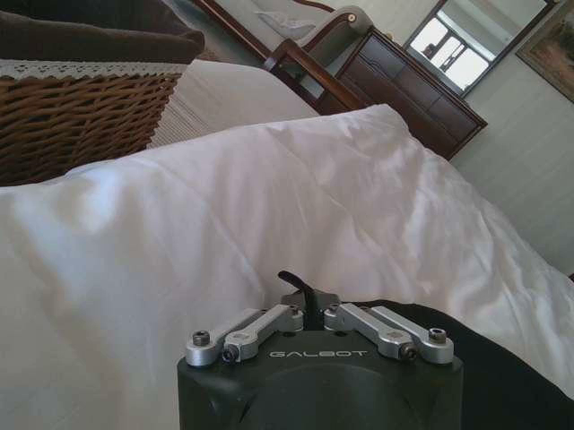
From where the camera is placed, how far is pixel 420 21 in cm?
285.6

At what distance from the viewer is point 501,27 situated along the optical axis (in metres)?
2.686

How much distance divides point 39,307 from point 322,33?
2765mm

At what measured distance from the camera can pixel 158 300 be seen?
0.557 feet

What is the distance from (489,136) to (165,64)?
3221 mm

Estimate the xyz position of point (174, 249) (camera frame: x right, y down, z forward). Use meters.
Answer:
(-0.062, 0.016, 0.191)

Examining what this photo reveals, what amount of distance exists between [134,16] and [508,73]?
3192 millimetres

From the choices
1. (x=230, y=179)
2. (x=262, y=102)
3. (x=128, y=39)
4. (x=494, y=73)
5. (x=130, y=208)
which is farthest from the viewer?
(x=494, y=73)

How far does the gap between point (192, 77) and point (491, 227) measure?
0.931 meters

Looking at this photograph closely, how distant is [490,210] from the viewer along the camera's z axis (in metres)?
1.239

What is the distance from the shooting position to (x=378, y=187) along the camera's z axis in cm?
57.5

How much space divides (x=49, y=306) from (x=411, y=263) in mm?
420

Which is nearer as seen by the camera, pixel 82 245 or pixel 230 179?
pixel 82 245

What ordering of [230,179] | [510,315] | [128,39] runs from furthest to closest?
[510,315] > [128,39] > [230,179]

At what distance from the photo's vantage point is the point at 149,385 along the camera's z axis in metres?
0.149

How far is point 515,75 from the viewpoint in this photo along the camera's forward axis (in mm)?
2778

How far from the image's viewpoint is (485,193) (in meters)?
3.116

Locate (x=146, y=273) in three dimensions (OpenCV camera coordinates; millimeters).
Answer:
(-69, 27, 172)

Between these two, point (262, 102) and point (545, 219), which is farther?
point (545, 219)

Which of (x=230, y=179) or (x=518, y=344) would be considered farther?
(x=518, y=344)

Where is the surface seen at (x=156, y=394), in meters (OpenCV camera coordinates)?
(-0.056, 0.075, 0.150)

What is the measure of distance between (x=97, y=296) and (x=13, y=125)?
207mm

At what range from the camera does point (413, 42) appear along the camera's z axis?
114.77 inches
